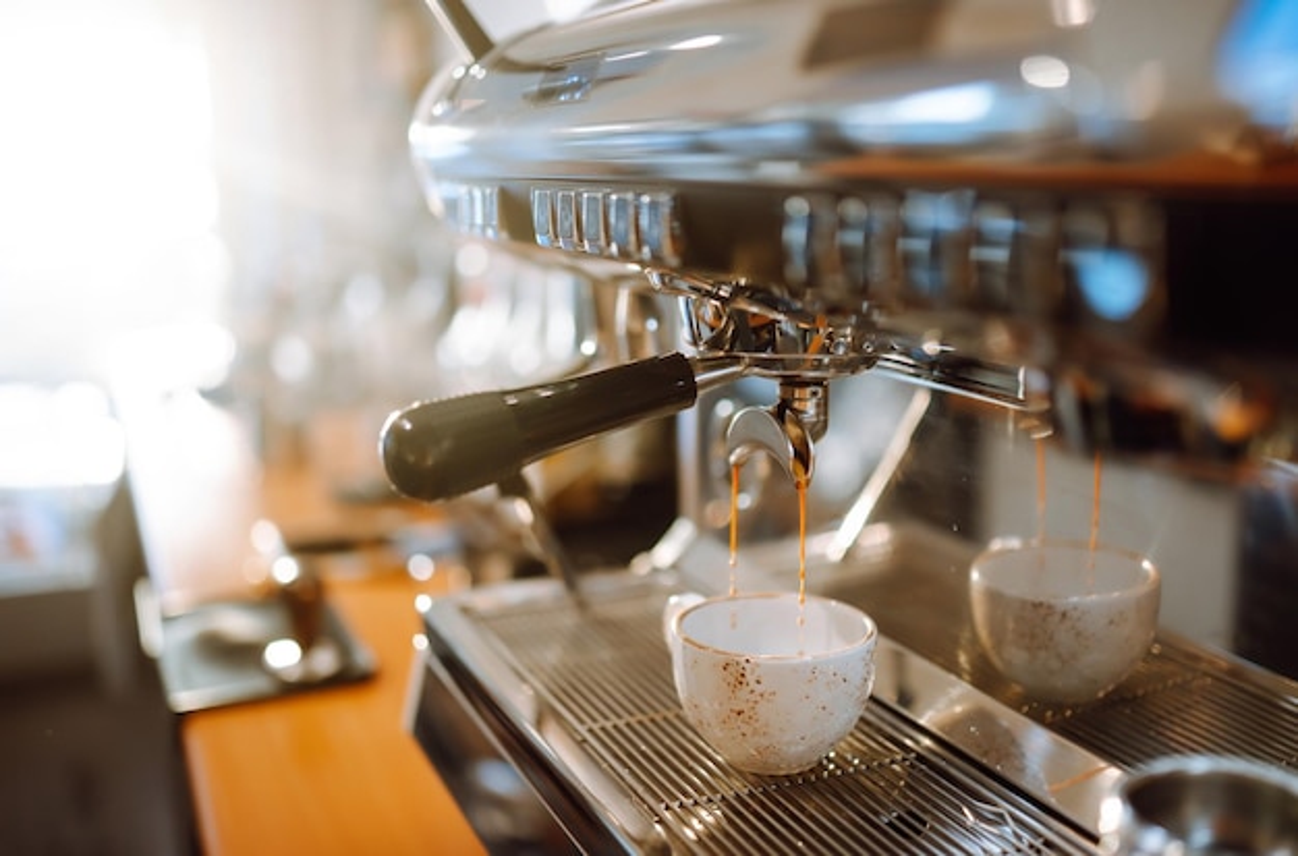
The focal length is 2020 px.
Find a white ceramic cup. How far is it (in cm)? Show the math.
Position in the image: (772, 674)
Edge pixels: (672, 658), (869, 693)
Size in pixels = sqrt((869 - 672)^2 + (693 - 658)^2) = 200 px
Physical size ≈ 8.0 cm
Distance = focal length * physical size / size in pixels = 2020 * 8.0 / 200 = 80.8 cm
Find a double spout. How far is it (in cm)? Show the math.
Position in the image: (782, 430)
Edge pixels: (730, 461), (828, 403)
Size in pixels = sqrt((828 - 730)^2 + (461 - 403)^2) = 114 px
Physical size ≈ 4.6 cm
Distance = focal length * physical size / size in pixels = 2020 * 4.6 / 114 = 81.5 cm
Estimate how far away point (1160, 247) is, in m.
0.563
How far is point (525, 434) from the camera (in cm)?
75.2
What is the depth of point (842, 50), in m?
0.632
